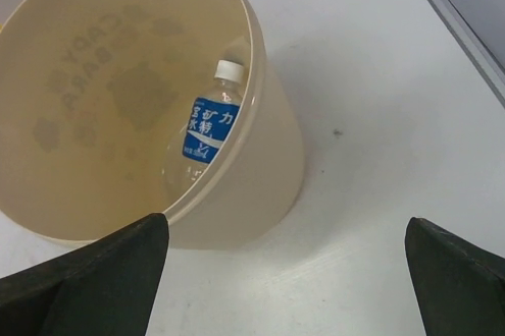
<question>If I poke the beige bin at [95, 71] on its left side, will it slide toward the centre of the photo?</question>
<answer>yes</answer>
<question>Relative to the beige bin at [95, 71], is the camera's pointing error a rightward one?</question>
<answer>yes</answer>
